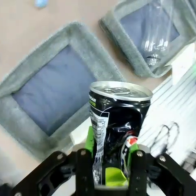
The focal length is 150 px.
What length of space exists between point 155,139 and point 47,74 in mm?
546

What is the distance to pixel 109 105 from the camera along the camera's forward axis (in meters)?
0.11

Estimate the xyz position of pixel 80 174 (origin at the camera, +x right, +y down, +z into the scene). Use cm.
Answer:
(-1.1, 4.9, 8.5)

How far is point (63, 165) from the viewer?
0.10m

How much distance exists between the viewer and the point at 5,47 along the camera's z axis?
35.6 cm

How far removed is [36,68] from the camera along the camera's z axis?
359mm

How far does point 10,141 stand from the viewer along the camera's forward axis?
0.39 meters

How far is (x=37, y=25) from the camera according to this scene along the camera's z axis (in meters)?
0.37

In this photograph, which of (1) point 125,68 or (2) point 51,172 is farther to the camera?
(1) point 125,68

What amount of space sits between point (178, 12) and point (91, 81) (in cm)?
39.3

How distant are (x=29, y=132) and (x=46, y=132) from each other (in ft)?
0.17

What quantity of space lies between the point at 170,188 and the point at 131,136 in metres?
0.05

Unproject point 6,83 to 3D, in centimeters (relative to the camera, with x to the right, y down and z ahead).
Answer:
(-20.2, -3.2, 28.4)

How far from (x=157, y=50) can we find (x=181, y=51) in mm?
80

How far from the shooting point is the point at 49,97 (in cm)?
39.6

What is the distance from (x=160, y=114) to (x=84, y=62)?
432 mm

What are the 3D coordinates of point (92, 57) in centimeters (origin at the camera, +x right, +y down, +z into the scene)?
(-1.4, -10.6, 37.7)

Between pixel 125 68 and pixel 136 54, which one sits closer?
pixel 136 54

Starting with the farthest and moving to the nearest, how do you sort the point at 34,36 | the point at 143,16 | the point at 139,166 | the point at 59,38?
the point at 143,16 > the point at 34,36 > the point at 59,38 > the point at 139,166

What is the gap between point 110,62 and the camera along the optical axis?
1.087 feet

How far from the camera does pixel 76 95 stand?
412 millimetres

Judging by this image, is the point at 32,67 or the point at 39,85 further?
the point at 39,85

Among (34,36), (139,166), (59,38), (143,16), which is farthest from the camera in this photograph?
(143,16)
